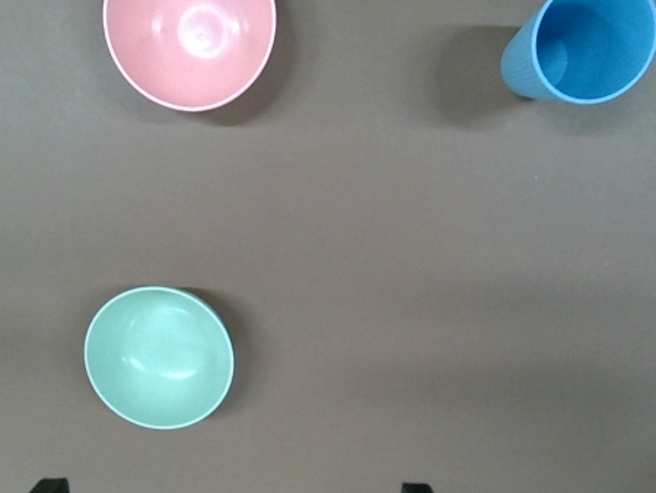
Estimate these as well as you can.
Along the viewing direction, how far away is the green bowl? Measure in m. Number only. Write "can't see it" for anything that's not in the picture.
0.537
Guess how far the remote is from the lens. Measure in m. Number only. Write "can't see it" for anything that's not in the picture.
can't see it
